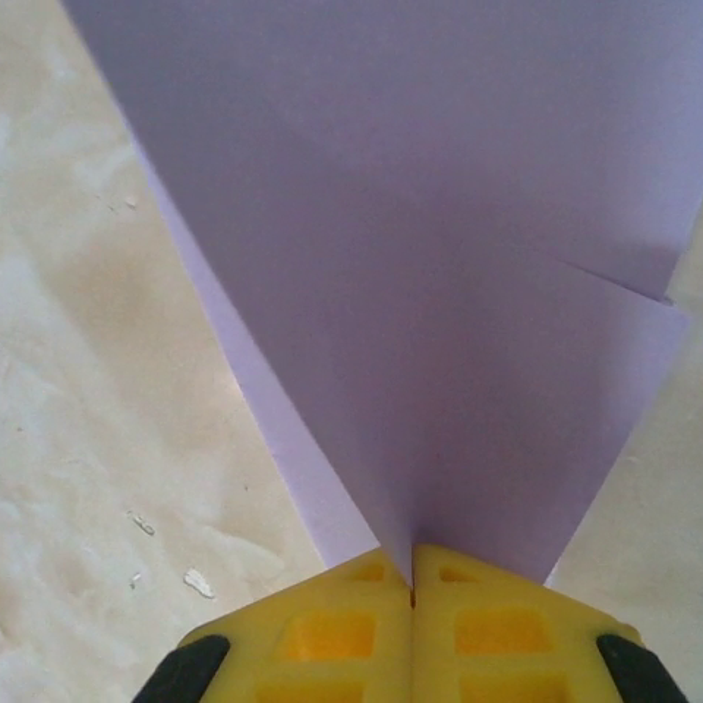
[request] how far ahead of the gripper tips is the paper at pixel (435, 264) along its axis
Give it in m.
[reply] 0.019
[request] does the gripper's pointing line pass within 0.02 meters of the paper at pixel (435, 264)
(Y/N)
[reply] N
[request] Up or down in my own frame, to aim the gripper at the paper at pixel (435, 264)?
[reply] up
